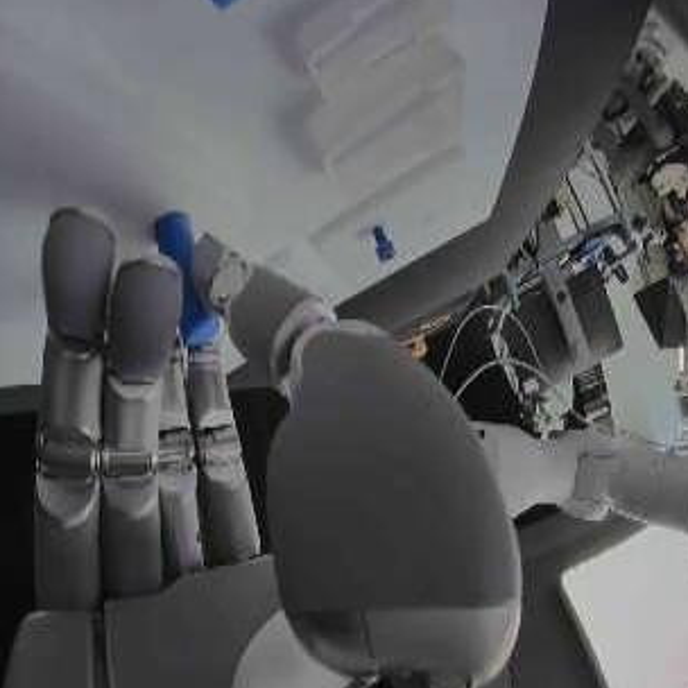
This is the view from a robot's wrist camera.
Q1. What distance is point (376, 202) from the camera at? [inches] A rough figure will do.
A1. about 8 inches

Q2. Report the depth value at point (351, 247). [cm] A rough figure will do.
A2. about 24 centimeters

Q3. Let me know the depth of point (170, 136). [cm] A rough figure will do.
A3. about 9 centimeters

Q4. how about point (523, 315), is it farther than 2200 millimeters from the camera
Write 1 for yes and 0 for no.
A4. 0

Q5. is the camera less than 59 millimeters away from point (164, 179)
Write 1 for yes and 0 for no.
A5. 0

